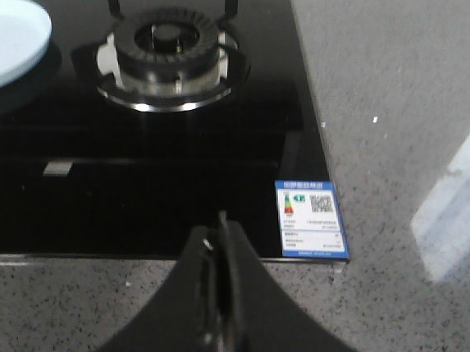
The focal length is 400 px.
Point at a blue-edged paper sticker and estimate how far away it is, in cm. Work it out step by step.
Pixel: (310, 219)
Edge pixels: (278, 224), (340, 217)
Span in pixels = √((340 - 278)² + (224 - 217)²) = 62 px
True span ≈ 4.7 cm
Depth = focal length × true span / span in pixels = 400 × 4.7 / 62 = 30.3 cm
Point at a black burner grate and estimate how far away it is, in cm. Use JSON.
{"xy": [171, 39], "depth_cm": 41.1}
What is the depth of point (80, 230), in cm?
30.0
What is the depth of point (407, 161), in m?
0.35
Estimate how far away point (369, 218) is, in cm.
31.3
